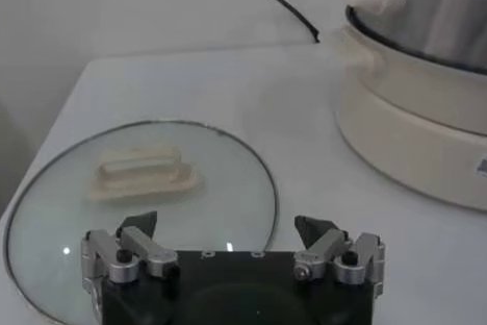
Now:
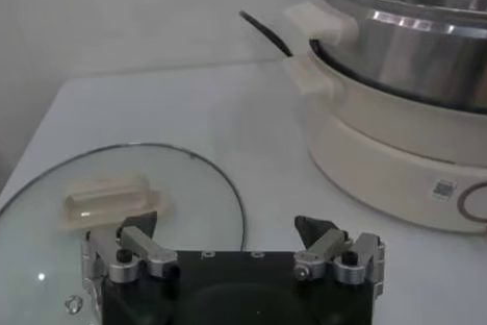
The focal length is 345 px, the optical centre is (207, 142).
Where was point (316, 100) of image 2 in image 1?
[353, 74]
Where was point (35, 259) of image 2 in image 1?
[68, 228]
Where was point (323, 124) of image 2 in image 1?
[357, 101]
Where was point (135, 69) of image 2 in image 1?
[161, 50]
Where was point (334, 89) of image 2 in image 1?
[374, 60]
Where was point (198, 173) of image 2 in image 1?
[227, 150]
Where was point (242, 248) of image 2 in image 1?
[274, 223]
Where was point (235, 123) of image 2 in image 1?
[263, 103]
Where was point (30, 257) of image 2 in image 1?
[63, 225]
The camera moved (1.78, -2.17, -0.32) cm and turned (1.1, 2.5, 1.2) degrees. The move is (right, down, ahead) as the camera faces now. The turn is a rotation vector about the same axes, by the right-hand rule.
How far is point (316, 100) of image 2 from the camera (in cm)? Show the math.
In image 1: (353, 74)
Lens distortion: small
Corrected for the turn = (353, 74) rotated by (-1.1, -2.5, -1.2) degrees = (334, 79)
Parallax in y = 79 - 100 = -21 px
Pixels from centre = 79 - 142 = -63 px
Depth = (focal length * move down - pixels from centre * move ahead) / parallax = (345 * (-2.17) - (-63) * (-0.32)) / (-21) = (-748.65 - 20.16) / (-21) = -768.81 / (-21) = 36.6 cm
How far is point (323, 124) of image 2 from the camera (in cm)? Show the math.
In image 1: (357, 101)
Lens distortion: small
Corrected for the turn = (357, 101) rotated by (-1.1, -2.5, -1.2) degrees = (338, 105)
Parallax in y = 105 - 124 = -19 px
Pixels from centre = 105 - 142 = -37 px
Depth = (focal length * move down - pixels from centre * move ahead) / parallax = (345 * (-2.17) - (-37) * (-0.32)) / (-19) = (-748.65 - 11.84) / (-19) = -760.49 / (-19) = 40.0 cm
